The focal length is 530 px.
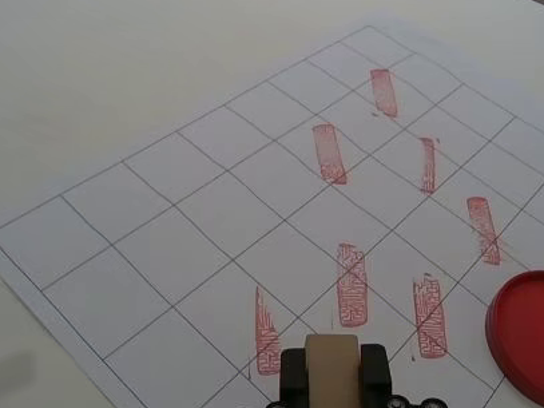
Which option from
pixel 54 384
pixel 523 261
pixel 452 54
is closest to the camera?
pixel 54 384

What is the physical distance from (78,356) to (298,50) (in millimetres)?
227

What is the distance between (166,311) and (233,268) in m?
0.035

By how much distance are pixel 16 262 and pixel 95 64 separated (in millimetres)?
135

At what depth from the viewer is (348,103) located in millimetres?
318

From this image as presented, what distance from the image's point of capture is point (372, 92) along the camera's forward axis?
0.326 m

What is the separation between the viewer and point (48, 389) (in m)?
0.209

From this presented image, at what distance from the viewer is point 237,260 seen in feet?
0.811

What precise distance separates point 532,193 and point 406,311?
114 millimetres

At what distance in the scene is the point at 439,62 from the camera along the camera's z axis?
353 mm

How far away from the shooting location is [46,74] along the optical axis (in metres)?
0.317

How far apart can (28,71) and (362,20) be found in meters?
0.217

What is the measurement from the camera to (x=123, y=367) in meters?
0.215

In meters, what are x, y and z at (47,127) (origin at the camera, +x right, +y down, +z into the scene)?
(-0.119, -0.040, 0.294)

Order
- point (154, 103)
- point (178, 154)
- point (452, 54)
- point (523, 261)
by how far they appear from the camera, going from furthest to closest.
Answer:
point (452, 54) → point (154, 103) → point (178, 154) → point (523, 261)

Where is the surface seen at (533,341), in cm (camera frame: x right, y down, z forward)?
(11.8, 6.2, 22.4)

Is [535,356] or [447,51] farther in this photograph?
[447,51]

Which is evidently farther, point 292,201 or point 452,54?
point 452,54

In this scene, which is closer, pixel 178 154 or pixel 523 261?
pixel 523 261

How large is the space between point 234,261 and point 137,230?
4.9 centimetres

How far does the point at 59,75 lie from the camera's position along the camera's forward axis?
31.7cm

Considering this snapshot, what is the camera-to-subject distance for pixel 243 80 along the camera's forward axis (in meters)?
0.324

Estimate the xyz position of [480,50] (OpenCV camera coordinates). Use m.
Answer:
(0.148, -0.110, 0.365)
